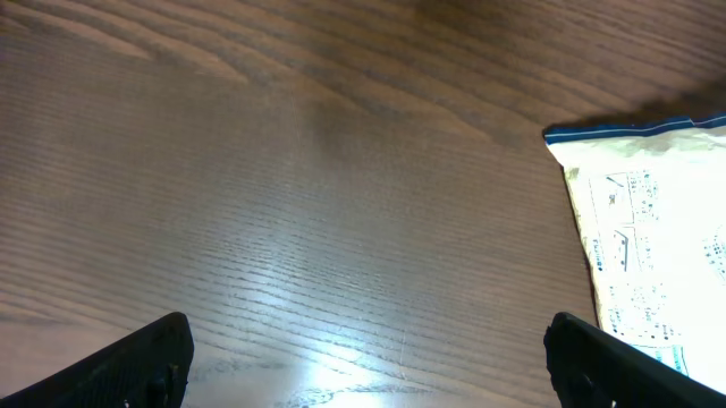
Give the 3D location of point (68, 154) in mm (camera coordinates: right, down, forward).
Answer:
(-191, -32, 234)

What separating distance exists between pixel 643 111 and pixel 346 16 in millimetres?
207

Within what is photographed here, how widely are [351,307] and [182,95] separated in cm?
17.7

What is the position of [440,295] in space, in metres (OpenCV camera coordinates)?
(0.052, 0.063, 0.256)

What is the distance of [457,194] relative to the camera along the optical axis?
24.7 centimetres

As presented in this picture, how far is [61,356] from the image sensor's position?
9.86 inches

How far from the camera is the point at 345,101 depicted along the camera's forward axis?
0.236 metres

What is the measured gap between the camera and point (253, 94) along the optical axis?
0.234 metres

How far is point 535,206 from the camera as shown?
25.0cm

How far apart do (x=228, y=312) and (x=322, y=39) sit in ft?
0.627

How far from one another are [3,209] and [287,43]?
21.2cm

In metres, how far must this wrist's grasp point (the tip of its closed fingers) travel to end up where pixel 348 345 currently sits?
0.175

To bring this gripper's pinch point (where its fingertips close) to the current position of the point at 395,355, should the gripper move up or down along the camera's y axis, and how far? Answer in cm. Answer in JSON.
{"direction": "down", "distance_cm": 7.3}

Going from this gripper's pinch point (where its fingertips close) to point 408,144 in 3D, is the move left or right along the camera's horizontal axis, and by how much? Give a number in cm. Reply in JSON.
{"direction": "right", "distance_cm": 2.9}

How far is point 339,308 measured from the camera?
0.254 metres

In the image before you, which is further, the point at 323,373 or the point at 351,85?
the point at 323,373

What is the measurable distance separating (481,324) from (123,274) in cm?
24.8

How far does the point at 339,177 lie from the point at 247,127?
0.219ft

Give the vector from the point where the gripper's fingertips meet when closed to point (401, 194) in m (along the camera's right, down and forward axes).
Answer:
(0.024, -0.041, 0.150)

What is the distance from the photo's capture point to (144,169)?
237 millimetres

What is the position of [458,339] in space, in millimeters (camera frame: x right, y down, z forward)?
(66, 95, 261)

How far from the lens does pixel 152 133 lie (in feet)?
0.768

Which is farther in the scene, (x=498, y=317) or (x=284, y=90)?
(x=498, y=317)

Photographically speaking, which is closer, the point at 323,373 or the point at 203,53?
the point at 203,53

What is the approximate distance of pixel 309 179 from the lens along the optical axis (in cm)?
24.2
